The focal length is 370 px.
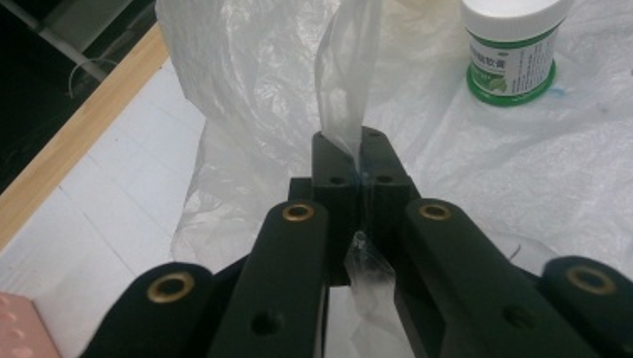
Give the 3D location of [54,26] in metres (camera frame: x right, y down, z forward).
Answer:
(-0.899, -0.527, 1.278)

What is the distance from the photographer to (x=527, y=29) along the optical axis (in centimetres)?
13.2

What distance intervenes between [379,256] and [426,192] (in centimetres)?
8.6

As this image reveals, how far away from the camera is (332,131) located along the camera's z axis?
0.394 feet

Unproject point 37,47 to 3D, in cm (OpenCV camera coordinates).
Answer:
(-94.7, -44.7, 126.6)

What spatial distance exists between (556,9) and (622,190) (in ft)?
0.242

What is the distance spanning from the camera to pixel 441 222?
0.248ft

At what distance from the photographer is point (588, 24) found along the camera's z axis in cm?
17.3

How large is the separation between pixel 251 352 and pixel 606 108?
178 millimetres

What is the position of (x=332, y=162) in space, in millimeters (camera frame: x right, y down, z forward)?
(5, -5, 103)

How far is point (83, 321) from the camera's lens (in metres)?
0.213

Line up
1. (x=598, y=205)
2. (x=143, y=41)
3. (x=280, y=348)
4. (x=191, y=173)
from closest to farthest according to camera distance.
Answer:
(x=280, y=348) → (x=598, y=205) → (x=191, y=173) → (x=143, y=41)

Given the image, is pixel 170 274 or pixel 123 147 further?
pixel 123 147

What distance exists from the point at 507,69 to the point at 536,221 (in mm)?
65

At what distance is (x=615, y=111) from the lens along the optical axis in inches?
5.94

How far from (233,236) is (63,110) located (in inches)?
63.69

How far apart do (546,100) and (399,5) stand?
10.6 cm

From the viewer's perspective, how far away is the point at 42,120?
1471mm

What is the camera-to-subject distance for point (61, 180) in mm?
315

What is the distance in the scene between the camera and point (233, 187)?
8.11 inches

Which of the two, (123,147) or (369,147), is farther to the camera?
(123,147)

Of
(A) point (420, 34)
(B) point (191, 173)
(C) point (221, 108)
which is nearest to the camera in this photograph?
(C) point (221, 108)

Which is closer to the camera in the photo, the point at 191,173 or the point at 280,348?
the point at 280,348
